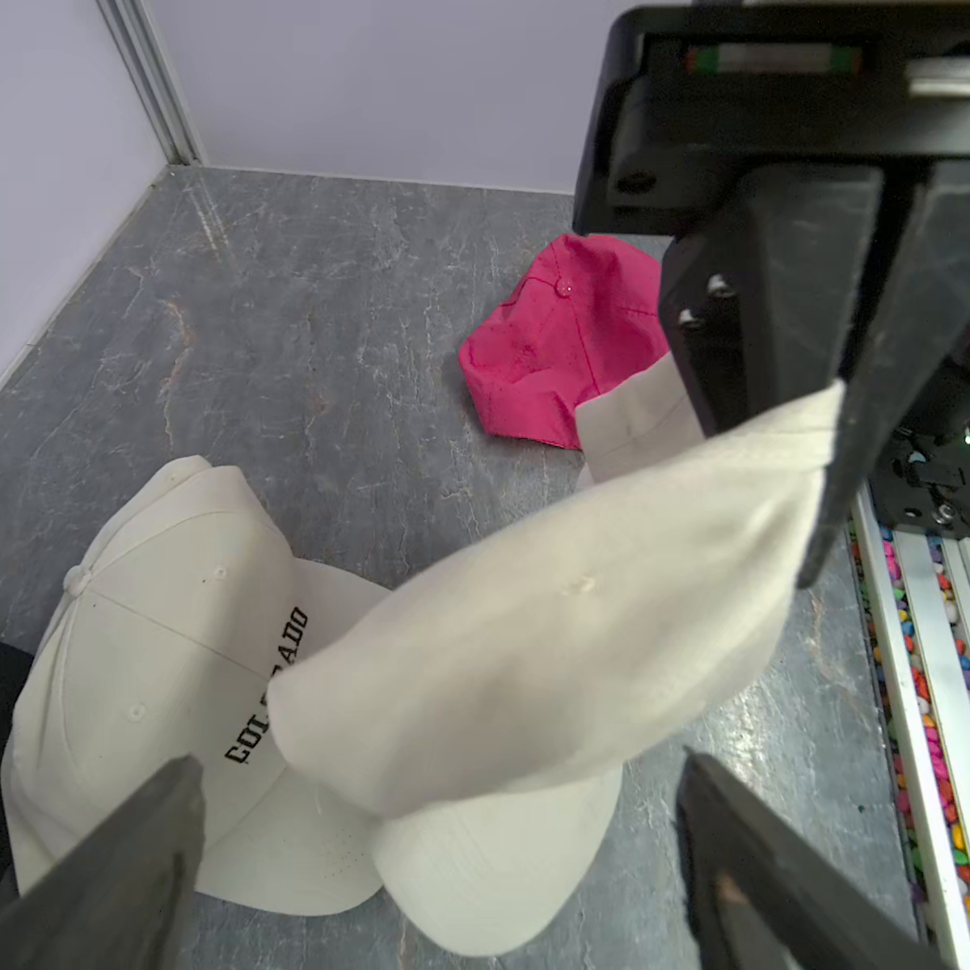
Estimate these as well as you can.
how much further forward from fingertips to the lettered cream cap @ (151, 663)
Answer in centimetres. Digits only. 12.8
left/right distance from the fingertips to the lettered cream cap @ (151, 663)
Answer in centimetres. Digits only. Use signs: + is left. 13.0
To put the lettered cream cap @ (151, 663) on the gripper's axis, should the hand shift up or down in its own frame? down
